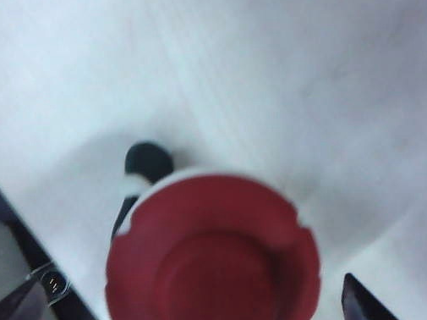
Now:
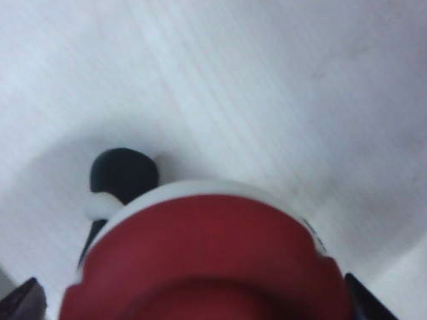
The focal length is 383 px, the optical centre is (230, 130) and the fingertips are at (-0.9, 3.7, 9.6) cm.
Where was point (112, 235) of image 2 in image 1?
[151, 200]
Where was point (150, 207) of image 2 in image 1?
[179, 182]
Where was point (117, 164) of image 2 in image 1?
[145, 153]
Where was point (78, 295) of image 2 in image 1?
[125, 242]
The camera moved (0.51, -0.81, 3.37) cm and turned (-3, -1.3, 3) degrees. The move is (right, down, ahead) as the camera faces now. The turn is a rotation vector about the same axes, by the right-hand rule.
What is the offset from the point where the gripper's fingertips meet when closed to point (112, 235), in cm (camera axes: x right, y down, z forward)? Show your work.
In image 1: (151, 200)
Lens distortion: small
Without the rotation = (151, 200) rotated by (3, 1.3, -3) degrees = (164, 183)
Shift in x = 164 - 112 = 52 px
Pixels from centre = 164 - 230 = -66 px
Depth = (focal length × move right - pixels from centre × move ahead) / shift = (383 × 0.51 - (-66) × 3.37) / 52 = (195.33 - (-222.42)) / 52 = 417.75 / 52 = 8.0 cm
Right of the camera = (x - centre x) × depth / focal length = (112 - 230) × 8.0 / 383 = -2.5 cm
Down from the camera = (y - centre y) × depth / focal length = (235 - 130) × 8.0 / 383 = 2.2 cm
Offset = (right, down, depth) - fingertips = (-2.5, 2.2, 8.0) - (-0.9, 3.7, 9.6) = (-1.6, -1.5, -1.6) cm
If I closed now, would that point be between the fingertips? no
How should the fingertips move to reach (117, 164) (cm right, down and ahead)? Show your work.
In image 1: (145, 153)
Lens distortion: small
Without the rotation = (145, 153) rotated by (3, 1.3, -3) degrees = (155, 137)
Shift in x = 155 - 117 = 38 px
Pixels from centre = 155 - 230 = -75 px
Depth = (focal length × move right - pixels from centre × move ahead) / shift = (383 × 0.51 - (-75) × 3.37) / 38 = (195.33 - (-252.75)) / 38 = 448.08 / 38 = 11.8 cm
Right of the camera = (x - centre x) × depth / focal length = (117 - 230) × 11.8 / 383 = -3.5 cm
Down from the camera = (y - centre y) × depth / focal length = (164 - 130) × 11.8 / 383 = 1.0 cm
Offset = (right, down, depth) - fingertips = (-3.5, 1.0, 11.8) - (-0.9, 3.7, 9.6) = (-2.6, -2.7, 2.2) cm
If I closed now, would that point be between the fingertips? no
